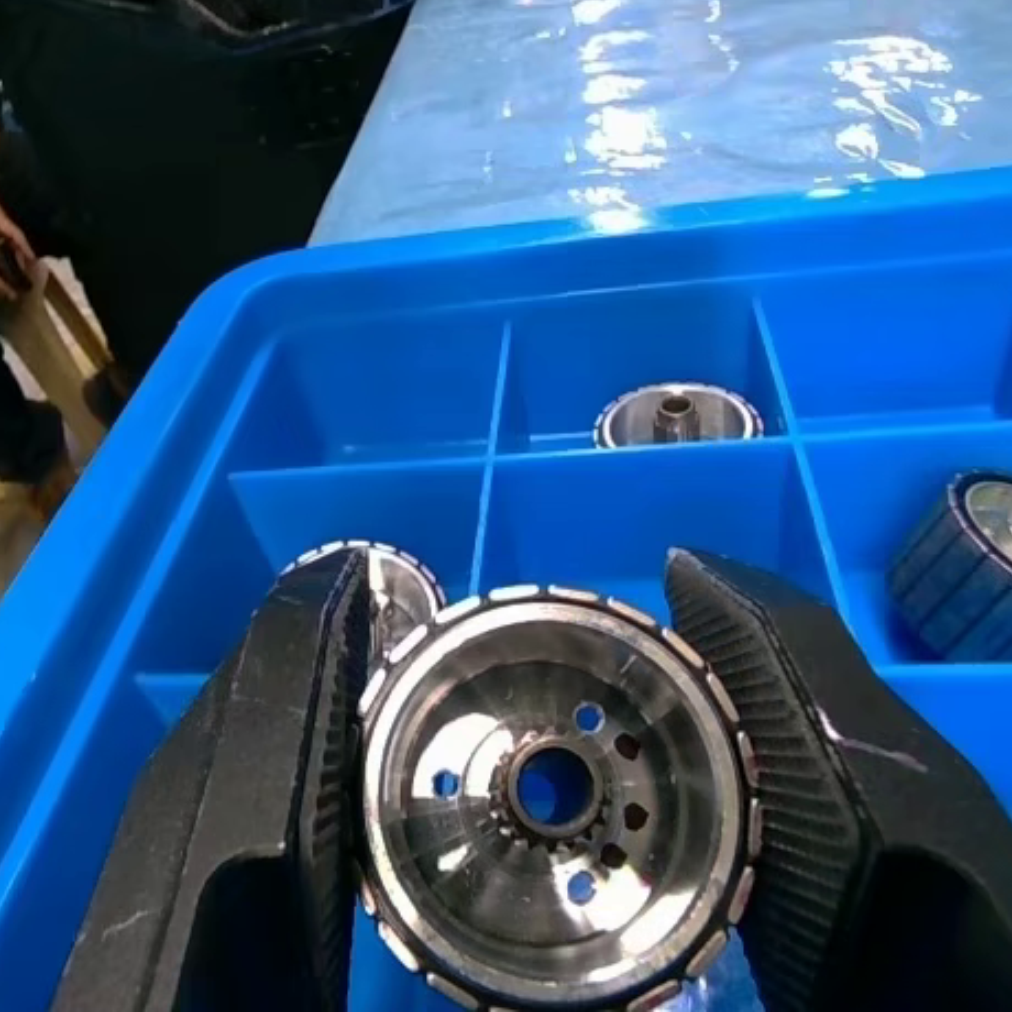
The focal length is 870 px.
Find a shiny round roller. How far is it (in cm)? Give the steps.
Pixel: (551, 797)
Opposite edges: (365, 799), (754, 795)
Apparent size = √((754 - 365)² + (799 - 795)²) = 389 px
Physical size ≈ 3.4 cm
Distance = focal length × physical size / apparent size = 870 × 3.4 / 389 = 7.6 cm
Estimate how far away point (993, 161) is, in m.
0.292
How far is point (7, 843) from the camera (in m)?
0.111
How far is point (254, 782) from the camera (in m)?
0.064
